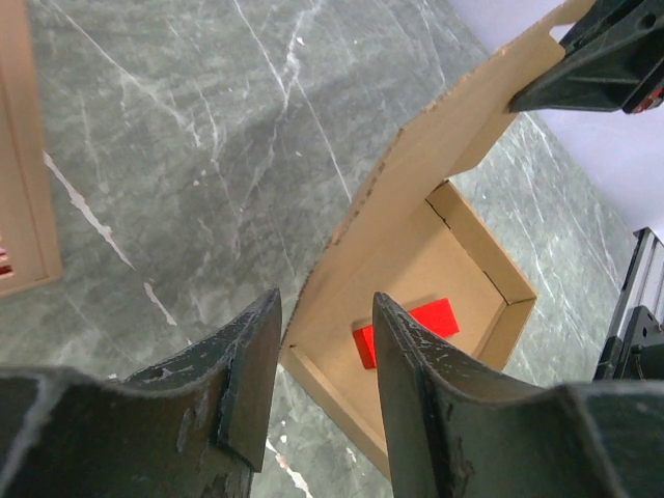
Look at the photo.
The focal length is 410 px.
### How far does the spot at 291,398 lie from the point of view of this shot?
25.3 cm

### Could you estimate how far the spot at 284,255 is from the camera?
29.2 cm

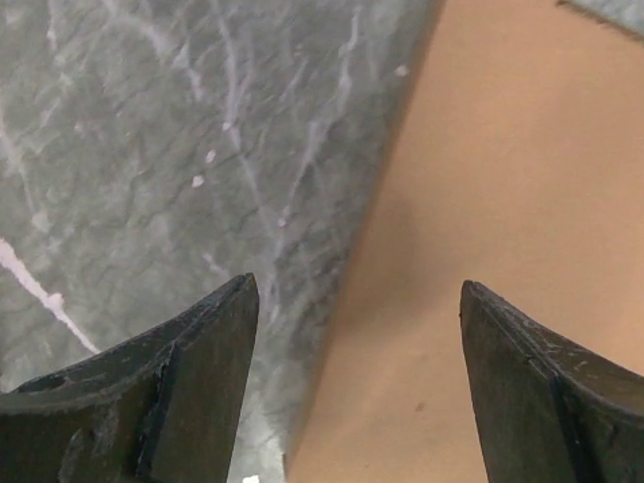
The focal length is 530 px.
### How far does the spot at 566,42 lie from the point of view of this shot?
18.7 cm

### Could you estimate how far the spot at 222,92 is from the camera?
20.6 cm

